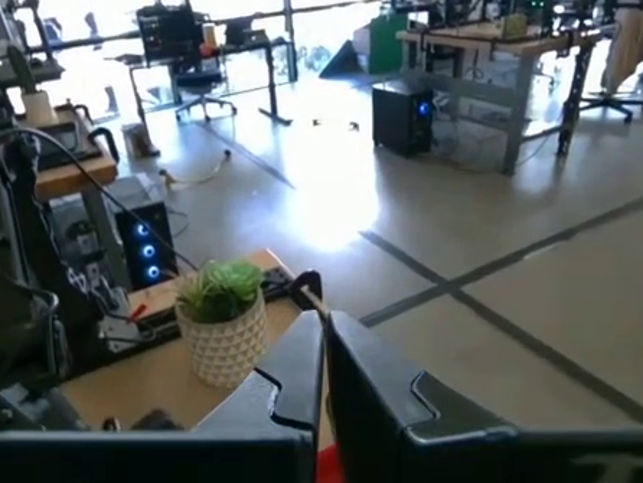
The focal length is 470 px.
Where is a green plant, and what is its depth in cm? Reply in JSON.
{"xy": [218, 294], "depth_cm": 67.8}
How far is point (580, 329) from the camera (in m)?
2.022
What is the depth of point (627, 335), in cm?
196.5
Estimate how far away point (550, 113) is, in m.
4.077
